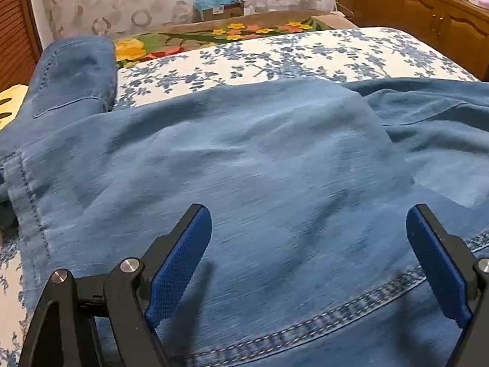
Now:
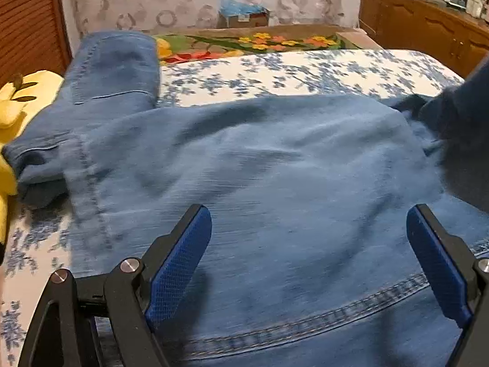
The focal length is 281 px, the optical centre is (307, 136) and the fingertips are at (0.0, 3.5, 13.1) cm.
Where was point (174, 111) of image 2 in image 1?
[112, 116]
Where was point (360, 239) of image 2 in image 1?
[307, 248]
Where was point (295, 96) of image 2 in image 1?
[249, 85]
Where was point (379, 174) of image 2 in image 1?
[332, 167]
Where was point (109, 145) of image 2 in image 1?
[46, 159]
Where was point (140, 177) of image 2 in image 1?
[75, 190]
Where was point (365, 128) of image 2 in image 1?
[320, 115]
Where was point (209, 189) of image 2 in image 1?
[131, 200]
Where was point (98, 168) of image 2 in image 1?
[36, 184]
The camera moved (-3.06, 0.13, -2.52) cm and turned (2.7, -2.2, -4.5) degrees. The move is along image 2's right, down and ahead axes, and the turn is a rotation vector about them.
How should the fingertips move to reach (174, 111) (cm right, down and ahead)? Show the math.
In image 1: (112, 116)
Lens distortion: too large to triangulate
Depth by eye ≈ 18.0 cm
Right of the camera ≈ -9.3 cm
Down from the camera ≈ -1.7 cm
From the fingertips = (right, down, depth) - fingertips = (-9.3, -1.7, 18.0) - (0.0, 3.5, 13.1) = (-9.3, -5.2, 4.9) cm
Between the fingers? no
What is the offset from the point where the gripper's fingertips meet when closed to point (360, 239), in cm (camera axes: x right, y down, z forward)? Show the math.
In image 1: (307, 248)
Lens distortion: too large to triangulate
Depth by eye ≈ 15.3 cm
Right of the camera ≈ 3.1 cm
Down from the camera ≈ 6.0 cm
From the fingertips = (right, down, depth) - fingertips = (3.1, 6.0, 15.3) - (0.0, 3.5, 13.1) = (3.1, 2.5, 2.2) cm
Between the fingers? no
